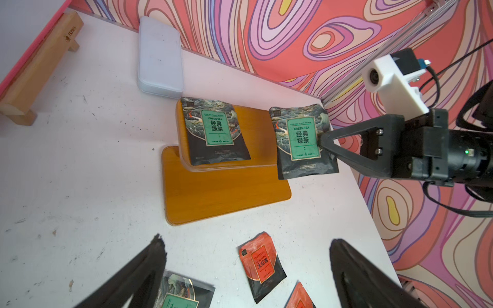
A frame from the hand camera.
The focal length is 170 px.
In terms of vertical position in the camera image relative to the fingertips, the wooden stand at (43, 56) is further up.
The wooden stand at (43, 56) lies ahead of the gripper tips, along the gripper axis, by 20 cm.
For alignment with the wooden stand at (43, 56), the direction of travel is left.
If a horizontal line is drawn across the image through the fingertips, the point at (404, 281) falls below it.
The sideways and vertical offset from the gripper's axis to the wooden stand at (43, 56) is 28 cm left and 9 cm up.
